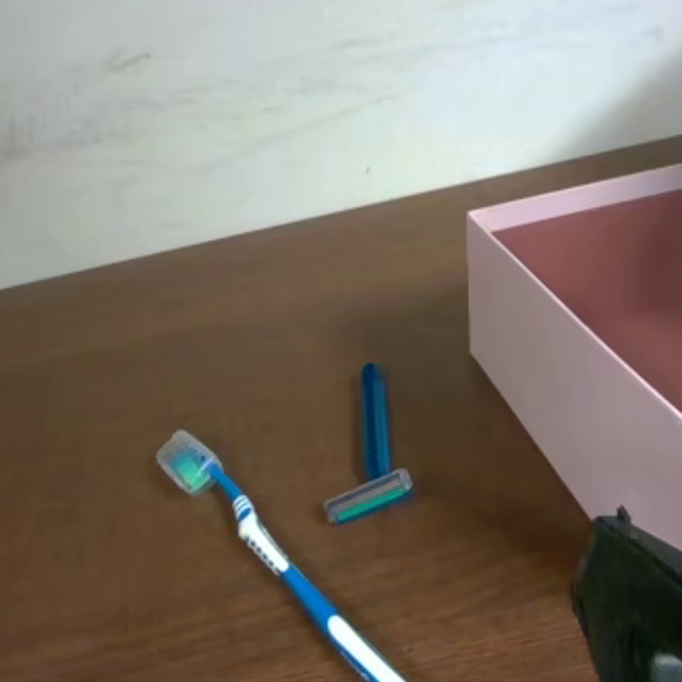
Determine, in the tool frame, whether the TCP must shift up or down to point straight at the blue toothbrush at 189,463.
Down
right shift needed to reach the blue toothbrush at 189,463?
Nope
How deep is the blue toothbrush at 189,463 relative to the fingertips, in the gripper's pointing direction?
21.4 cm
